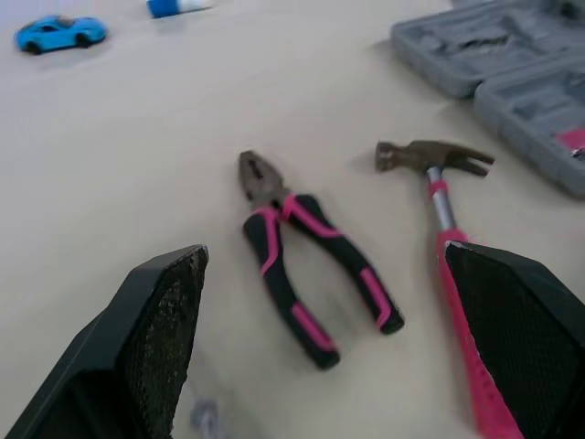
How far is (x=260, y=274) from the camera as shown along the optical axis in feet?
0.641

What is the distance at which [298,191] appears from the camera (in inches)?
9.28

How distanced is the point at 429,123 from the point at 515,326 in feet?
0.758

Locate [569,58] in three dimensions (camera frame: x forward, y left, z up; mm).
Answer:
(300, -230, 137)

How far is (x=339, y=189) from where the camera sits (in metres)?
0.234

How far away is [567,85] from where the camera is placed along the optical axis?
0.903 feet

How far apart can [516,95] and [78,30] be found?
17.80 inches

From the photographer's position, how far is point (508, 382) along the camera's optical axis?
0.075 meters

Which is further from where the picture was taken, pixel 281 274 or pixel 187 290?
pixel 281 274

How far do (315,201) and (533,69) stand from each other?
228 mm

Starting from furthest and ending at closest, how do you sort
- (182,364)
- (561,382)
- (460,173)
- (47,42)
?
1. (47,42)
2. (460,173)
3. (182,364)
4. (561,382)

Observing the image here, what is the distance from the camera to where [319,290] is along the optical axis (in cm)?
18.5

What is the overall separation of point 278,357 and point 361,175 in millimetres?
132

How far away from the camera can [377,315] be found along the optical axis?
16.7cm

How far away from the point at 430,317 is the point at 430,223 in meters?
0.059

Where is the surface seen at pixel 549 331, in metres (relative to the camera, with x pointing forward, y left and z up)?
(0.062, -0.044, -0.019)

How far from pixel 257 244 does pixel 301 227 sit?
27 millimetres

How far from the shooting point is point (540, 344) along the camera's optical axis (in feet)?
0.213

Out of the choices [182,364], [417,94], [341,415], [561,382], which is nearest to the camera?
[561,382]

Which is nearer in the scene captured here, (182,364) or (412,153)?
(182,364)

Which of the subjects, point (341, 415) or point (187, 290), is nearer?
point (187, 290)

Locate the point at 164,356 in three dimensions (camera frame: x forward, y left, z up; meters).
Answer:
(0.070, 0.026, -0.027)

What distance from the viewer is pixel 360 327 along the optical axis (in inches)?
6.73
